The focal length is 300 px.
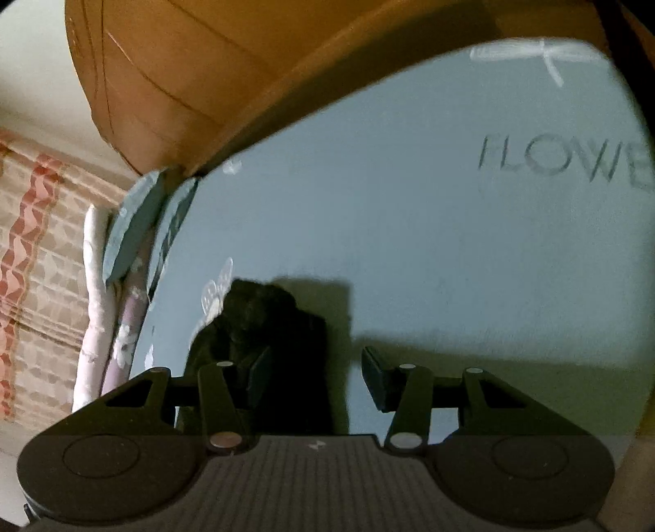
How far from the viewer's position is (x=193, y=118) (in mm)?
544

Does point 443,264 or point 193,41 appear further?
point 193,41

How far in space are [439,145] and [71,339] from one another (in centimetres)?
278.8

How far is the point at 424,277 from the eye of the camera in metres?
0.159

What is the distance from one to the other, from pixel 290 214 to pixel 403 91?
16.9 centimetres

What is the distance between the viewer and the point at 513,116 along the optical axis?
13.6cm

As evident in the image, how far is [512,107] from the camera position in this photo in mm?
137

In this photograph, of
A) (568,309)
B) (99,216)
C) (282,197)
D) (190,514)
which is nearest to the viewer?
(190,514)

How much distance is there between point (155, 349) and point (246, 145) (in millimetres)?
491

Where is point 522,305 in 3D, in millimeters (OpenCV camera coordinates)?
(89, 10, 112)

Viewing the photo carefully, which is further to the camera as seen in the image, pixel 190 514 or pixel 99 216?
pixel 99 216

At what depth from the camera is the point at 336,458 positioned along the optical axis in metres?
0.052

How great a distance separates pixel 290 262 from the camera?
10.88 inches

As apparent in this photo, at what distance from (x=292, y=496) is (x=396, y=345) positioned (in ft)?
0.413

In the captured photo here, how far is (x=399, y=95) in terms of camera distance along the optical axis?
232 millimetres

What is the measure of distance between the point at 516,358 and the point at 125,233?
1.036 metres

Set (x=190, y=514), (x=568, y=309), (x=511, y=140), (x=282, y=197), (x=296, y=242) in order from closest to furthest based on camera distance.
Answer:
(x=190, y=514), (x=568, y=309), (x=511, y=140), (x=296, y=242), (x=282, y=197)

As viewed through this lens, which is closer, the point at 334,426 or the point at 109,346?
the point at 334,426

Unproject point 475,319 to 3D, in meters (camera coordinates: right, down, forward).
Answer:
(0.074, 0.017, 0.128)

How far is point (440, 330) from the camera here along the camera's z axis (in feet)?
0.464

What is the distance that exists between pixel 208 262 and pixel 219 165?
372 mm

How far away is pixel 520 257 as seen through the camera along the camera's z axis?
0.118 metres

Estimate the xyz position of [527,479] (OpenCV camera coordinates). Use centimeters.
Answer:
(4.0, 3.8, 3.9)
